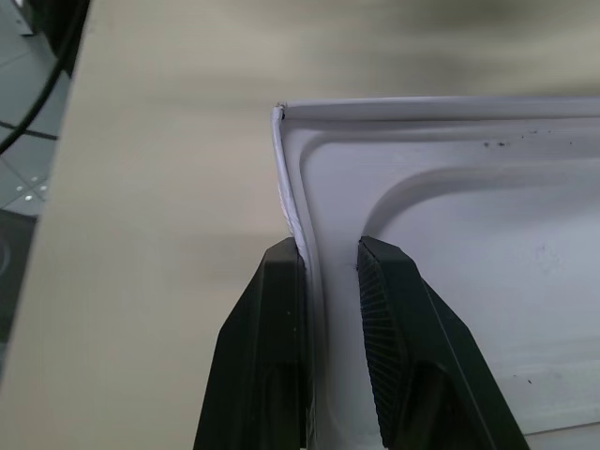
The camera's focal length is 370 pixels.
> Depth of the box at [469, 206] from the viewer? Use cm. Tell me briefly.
It's roughly 11.5 centimeters from the lens.
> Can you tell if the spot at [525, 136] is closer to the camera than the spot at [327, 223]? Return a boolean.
false
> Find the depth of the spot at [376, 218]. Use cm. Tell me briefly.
It's about 10.6 centimeters away.
